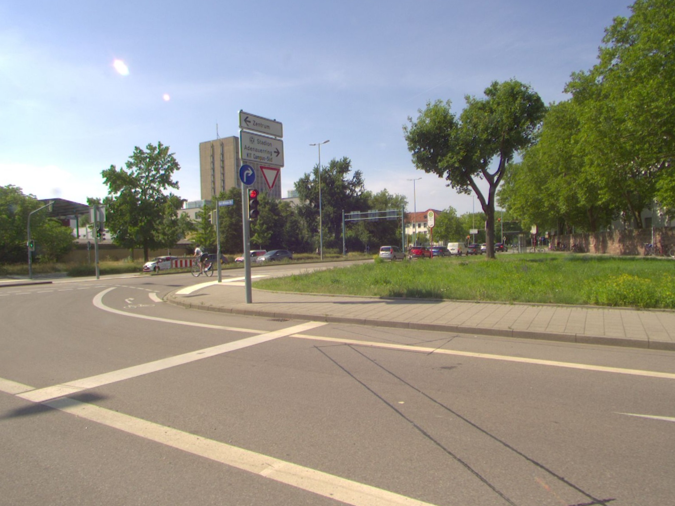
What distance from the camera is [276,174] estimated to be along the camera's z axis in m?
13.1

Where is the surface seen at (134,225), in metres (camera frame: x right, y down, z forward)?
(-23.80, -3.15, 50.78)

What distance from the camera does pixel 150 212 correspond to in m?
50.6

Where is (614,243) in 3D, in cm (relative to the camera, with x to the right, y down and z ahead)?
(2746, -90, 4425)

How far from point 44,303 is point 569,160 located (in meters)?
40.9

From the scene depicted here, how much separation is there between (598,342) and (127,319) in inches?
392

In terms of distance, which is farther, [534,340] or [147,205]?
[147,205]

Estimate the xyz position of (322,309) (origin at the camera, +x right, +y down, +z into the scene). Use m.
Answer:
(-0.37, 1.37, 10.95)

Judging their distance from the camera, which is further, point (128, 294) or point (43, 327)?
point (128, 294)

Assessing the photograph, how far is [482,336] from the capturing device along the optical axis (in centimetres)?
819

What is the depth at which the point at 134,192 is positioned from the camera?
54.8 m

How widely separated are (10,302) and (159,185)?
44095 millimetres

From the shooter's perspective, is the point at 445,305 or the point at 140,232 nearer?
the point at 445,305

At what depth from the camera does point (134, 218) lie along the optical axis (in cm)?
5112

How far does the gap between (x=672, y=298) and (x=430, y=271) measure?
9663 millimetres

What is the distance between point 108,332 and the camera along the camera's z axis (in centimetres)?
881

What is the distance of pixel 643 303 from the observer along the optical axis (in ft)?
31.1

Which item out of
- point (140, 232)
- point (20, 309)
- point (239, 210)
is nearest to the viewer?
point (20, 309)

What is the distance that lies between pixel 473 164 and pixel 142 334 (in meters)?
20.8

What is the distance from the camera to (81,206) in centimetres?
7364

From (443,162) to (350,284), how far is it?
43.9 ft

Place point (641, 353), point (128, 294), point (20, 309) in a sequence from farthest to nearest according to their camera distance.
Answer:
point (128, 294), point (20, 309), point (641, 353)

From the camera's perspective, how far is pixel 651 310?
9353 mm
